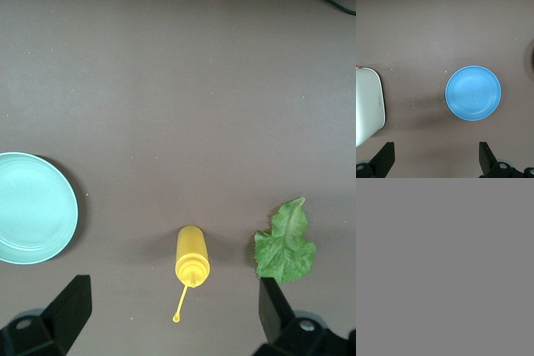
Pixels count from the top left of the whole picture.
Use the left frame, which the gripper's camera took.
Prompt: For the surface at column 337, row 306 and the yellow squeeze bottle at column 192, row 256, which is farther from the camera?
A. the surface at column 337, row 306
B. the yellow squeeze bottle at column 192, row 256
Response: A. the surface at column 337, row 306

Prompt: Where along the depth axis is the mint-green plate at column 18, row 207, counting from the camera?
A. 0.999 m
B. 1.889 m
C. 0.528 m
D. 0.279 m
Response: C. 0.528 m

Prompt: Range to the surface at column 10, row 74?
A. 0.499 m
B. 0.891 m
Response: A. 0.499 m

